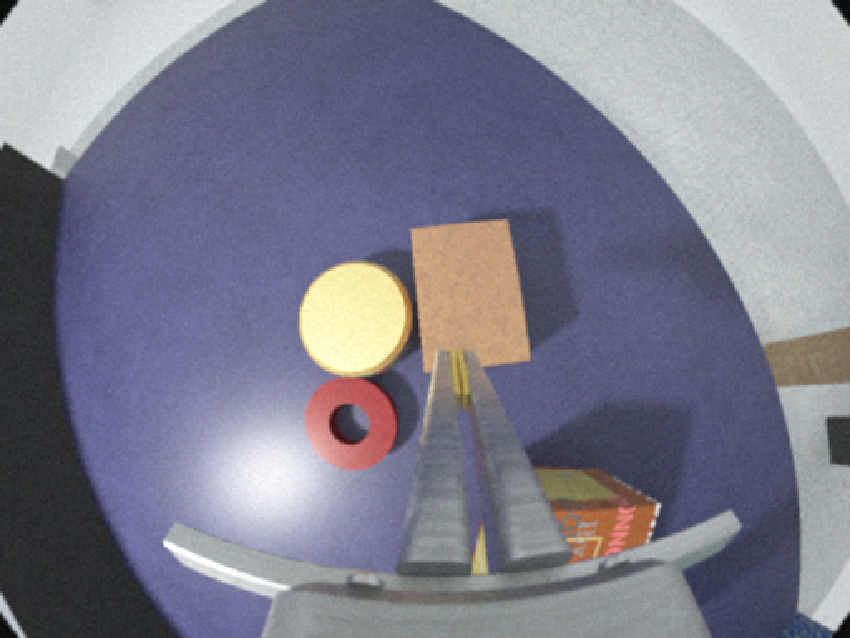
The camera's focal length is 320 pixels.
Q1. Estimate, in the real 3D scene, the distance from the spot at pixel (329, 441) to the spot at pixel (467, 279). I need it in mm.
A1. 154

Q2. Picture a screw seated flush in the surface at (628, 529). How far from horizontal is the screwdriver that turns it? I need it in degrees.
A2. 90

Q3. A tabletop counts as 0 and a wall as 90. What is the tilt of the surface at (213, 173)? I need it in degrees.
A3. 0

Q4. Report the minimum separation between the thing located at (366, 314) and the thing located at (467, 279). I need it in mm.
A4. 7

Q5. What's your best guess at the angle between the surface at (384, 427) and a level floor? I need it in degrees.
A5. 0

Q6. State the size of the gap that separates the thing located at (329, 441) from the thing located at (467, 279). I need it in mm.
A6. 35

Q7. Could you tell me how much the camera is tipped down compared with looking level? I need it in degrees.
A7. 79

